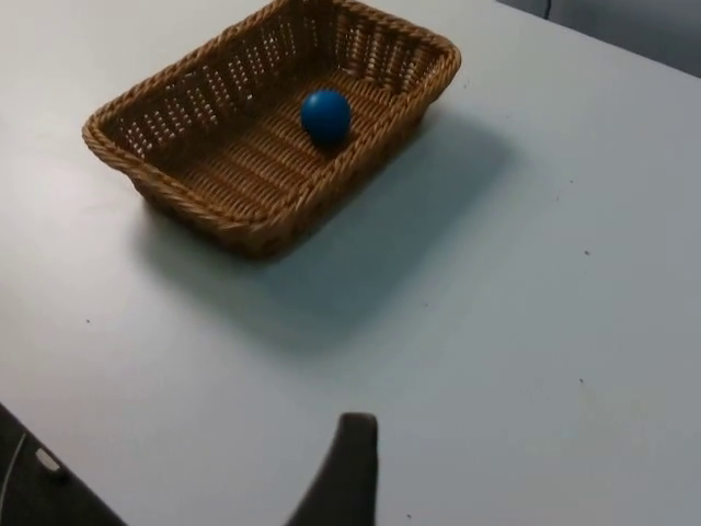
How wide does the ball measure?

Just about 4.5 centimeters.

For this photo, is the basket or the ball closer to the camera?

the basket

